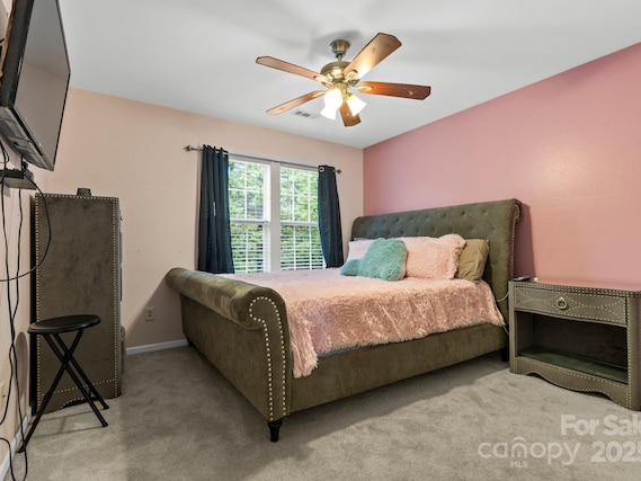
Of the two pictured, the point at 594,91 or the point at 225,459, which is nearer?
the point at 225,459

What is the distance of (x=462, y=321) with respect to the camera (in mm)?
2547

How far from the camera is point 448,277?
9.19 ft

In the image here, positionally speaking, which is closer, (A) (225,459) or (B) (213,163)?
(A) (225,459)

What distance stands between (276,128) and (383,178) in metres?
1.51

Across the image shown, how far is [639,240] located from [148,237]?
3.94 metres

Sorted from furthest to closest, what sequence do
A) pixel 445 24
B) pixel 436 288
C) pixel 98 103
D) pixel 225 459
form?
pixel 98 103 → pixel 436 288 → pixel 445 24 → pixel 225 459

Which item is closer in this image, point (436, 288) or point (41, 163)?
point (41, 163)

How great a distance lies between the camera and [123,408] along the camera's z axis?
2.03 m

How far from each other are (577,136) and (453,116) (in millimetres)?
1205

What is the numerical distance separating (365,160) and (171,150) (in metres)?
2.55

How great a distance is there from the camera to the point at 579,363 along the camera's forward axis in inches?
96.0

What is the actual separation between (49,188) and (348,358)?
2757 millimetres

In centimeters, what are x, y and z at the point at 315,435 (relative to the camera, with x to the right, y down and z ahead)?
(-2, 103, 174)

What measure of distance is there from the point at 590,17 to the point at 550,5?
0.34m

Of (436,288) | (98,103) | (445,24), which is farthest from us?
(98,103)

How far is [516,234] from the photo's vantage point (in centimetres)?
303

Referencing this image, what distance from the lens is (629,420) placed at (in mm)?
1888

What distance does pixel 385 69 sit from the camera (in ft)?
8.55

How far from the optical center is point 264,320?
161cm

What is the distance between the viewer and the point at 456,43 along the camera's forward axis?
7.53 feet

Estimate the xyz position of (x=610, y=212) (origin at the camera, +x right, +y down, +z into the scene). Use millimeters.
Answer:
(2115, -206, 2440)

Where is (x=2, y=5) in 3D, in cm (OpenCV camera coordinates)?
(-135, -100, 139)
